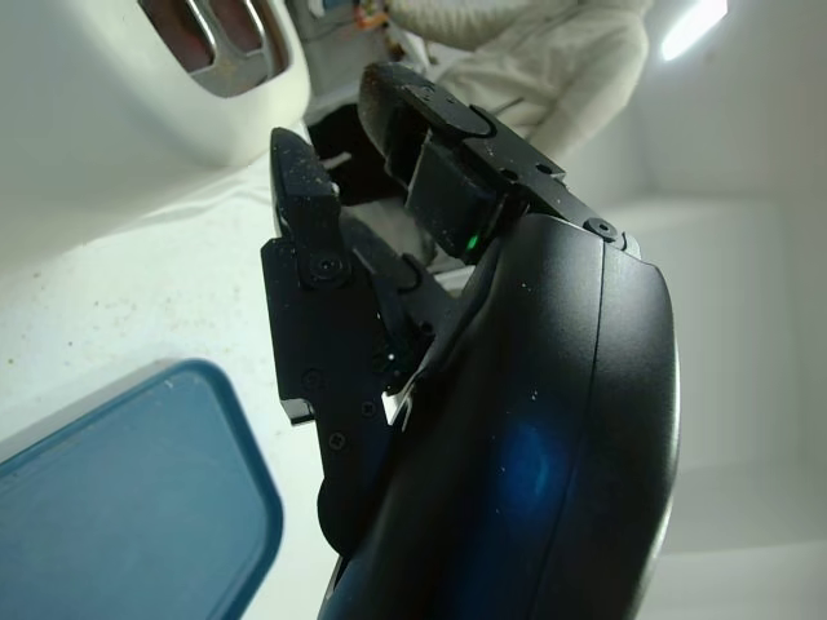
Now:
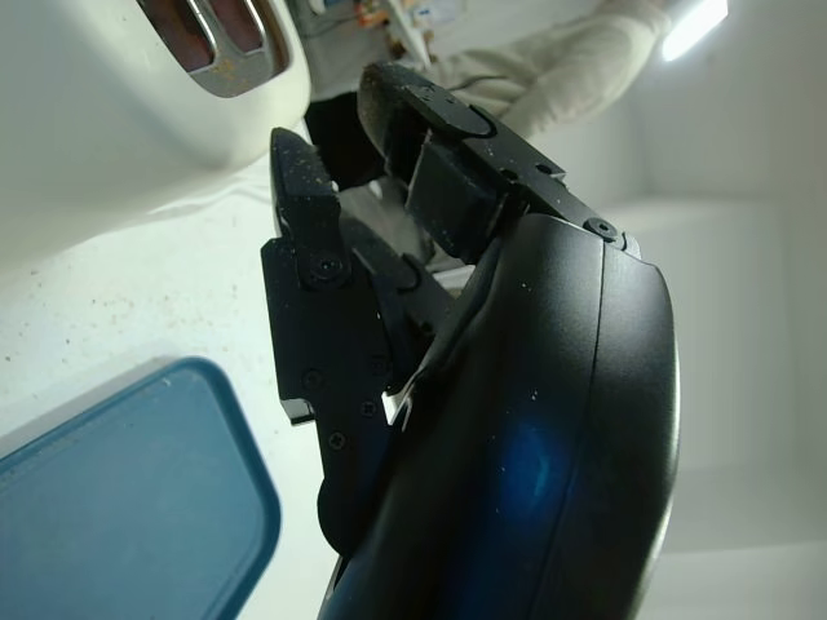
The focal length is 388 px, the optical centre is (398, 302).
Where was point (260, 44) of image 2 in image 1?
[259, 45]
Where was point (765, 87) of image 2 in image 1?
[765, 85]
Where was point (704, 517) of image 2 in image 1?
[709, 517]
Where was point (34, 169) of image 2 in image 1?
[35, 171]
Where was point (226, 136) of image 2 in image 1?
[226, 136]
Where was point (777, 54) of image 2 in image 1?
[776, 53]
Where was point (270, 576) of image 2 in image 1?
[274, 578]
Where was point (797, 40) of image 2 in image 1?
[797, 38]
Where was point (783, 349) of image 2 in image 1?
[787, 348]
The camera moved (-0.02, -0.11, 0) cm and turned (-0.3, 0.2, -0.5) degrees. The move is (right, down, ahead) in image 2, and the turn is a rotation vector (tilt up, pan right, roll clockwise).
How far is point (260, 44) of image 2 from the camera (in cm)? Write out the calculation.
Match in image 1: (259, 45)
Lens distortion: small
With the camera's turn undone = (259, 45) rotated by (0.3, -0.2, 0.5) degrees = (259, 41)
Shift in y = 41 − 44 = -3 px, too small to triangulate
Depth by eye ≈ 14.7 cm
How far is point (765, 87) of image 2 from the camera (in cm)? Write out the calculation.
Match in image 1: (765, 85)
Lens distortion: too large to triangulate
Depth by eye ≈ 230.9 cm
